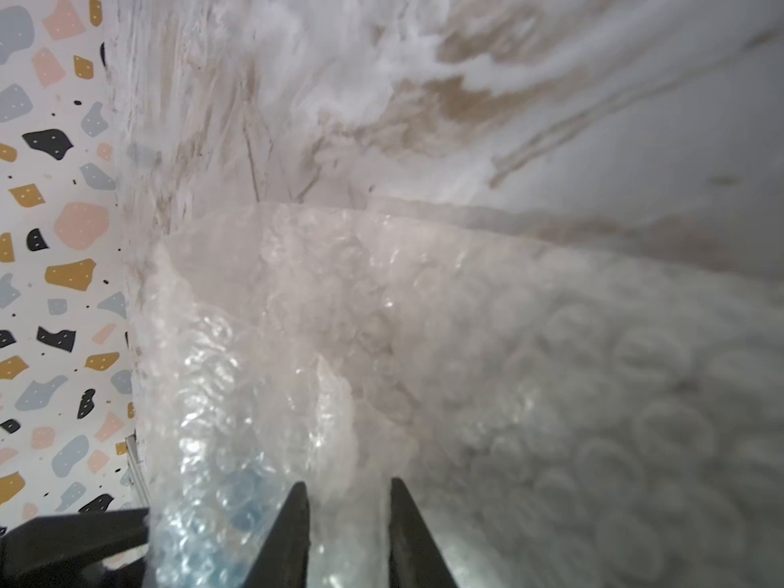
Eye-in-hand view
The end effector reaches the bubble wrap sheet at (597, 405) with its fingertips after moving 4.8 cm right, 4.2 cm up and 1.1 cm back.
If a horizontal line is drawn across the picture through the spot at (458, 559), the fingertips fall above it.
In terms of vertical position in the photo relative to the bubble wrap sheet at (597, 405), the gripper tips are further down.
